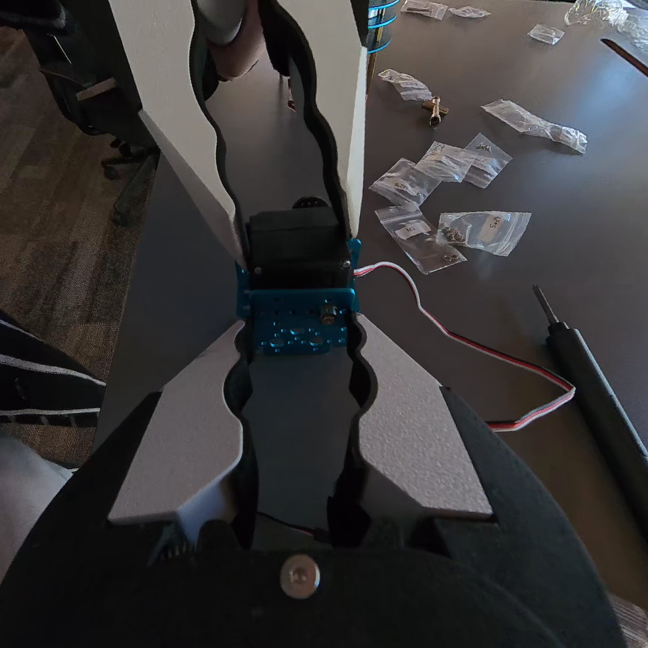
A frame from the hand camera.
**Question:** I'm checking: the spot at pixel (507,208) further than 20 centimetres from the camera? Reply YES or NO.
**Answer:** YES.

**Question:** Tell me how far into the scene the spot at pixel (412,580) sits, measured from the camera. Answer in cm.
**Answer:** 4.7 centimetres.

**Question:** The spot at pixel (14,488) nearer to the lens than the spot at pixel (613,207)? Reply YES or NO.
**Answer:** YES.

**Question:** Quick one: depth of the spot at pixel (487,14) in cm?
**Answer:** 55.4 centimetres.

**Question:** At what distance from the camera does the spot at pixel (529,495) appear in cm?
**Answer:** 6.5 centimetres.

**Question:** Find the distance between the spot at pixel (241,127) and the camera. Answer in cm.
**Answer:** 31.0 centimetres.

